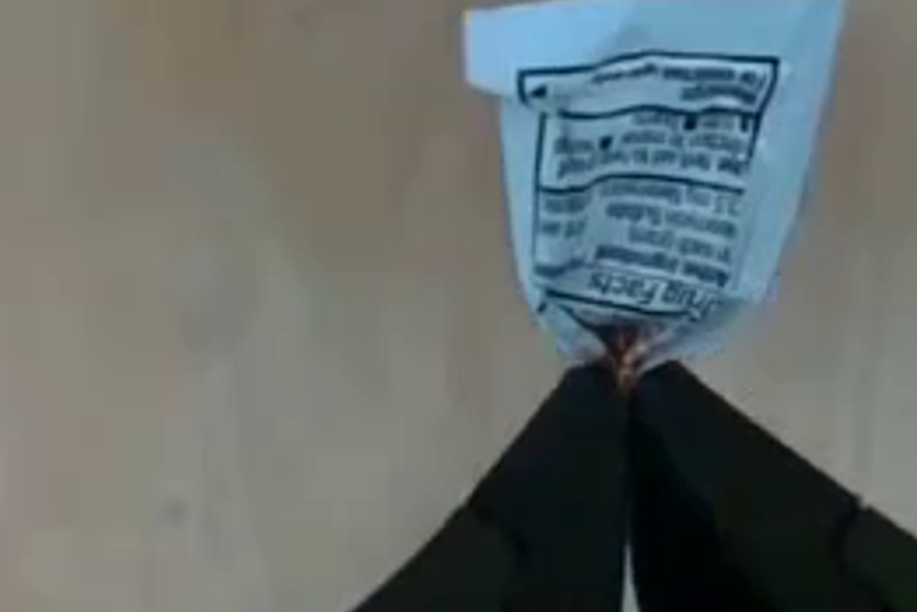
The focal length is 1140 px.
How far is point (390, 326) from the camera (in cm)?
12.5
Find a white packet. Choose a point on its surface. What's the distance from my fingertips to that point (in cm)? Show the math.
Where the fingertips would meet: at (613, 404), depth: about 10.9 cm
White packet: at (659, 85), depth: about 9.9 cm
Ahead = object depth - fingertip depth = 9.9 - 10.9 = -1.0 cm
Right of the fingertips: about 0.3 cm
Down from the fingertips: about -3.0 cm
Total distance = sqrt(ahead^2 + right^2 + down^2) = sqrt((-1.0)^2 + 0.3^2 + (-3.0)^2) = 3.2 cm
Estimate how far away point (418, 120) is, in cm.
11.7
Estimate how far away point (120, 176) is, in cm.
12.0
